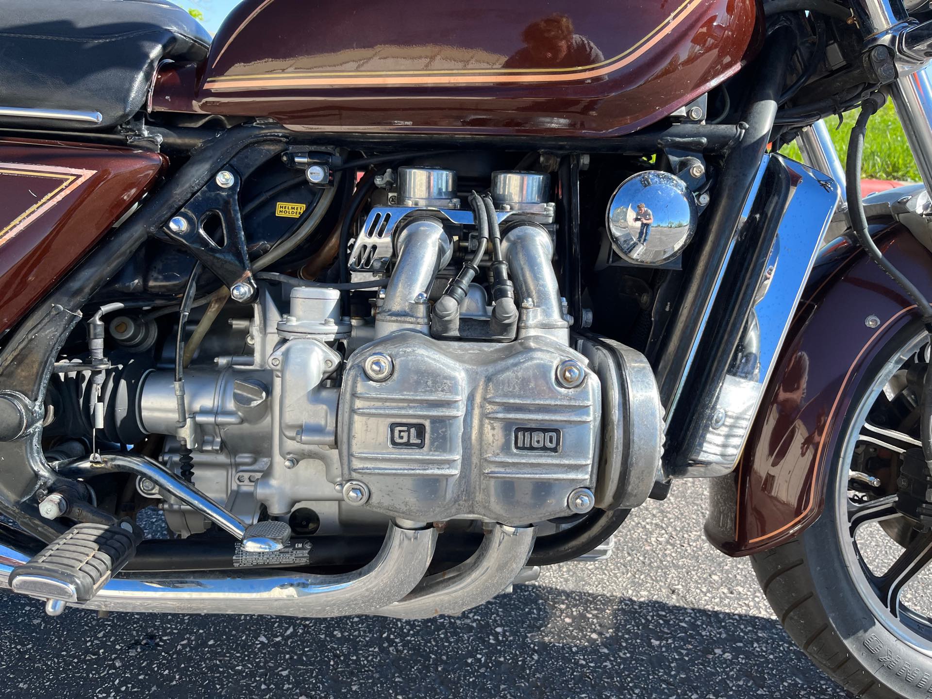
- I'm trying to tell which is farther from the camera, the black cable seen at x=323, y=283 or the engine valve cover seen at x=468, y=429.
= black cable
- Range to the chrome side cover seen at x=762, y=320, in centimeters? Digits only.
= 96.2
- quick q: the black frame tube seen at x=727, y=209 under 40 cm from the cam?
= No.
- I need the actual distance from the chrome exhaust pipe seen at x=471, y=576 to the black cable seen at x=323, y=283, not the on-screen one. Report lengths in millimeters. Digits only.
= 365
